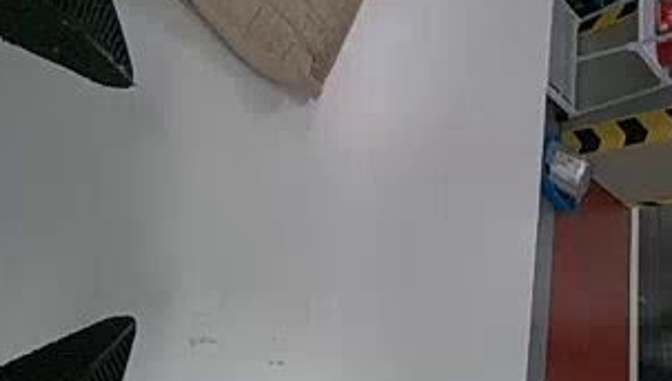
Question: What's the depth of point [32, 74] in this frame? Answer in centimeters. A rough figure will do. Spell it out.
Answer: Twenty-two centimetres.

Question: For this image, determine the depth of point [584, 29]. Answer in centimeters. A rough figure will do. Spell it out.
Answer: Two hundred forty-six centimetres.

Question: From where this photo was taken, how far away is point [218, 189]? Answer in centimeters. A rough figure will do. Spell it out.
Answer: Twenty-seven centimetres.

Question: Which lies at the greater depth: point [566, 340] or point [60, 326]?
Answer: Point [566, 340].

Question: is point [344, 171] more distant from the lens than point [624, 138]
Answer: No.

